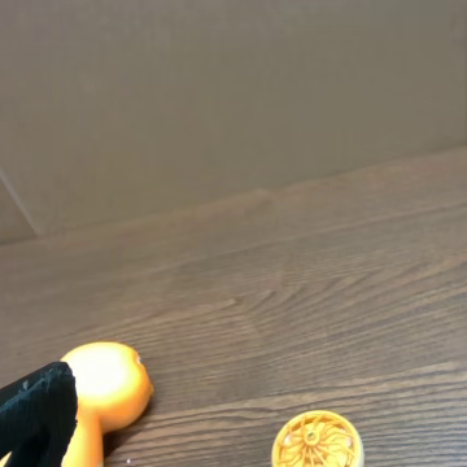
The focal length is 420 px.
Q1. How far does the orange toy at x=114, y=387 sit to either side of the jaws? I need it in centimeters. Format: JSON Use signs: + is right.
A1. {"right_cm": -11.3}

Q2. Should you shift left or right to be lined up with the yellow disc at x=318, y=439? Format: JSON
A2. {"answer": "right"}

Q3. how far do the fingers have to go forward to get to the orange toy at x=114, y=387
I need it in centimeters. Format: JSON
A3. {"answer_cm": 13.5}

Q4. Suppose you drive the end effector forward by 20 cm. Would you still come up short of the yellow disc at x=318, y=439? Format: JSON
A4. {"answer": false}

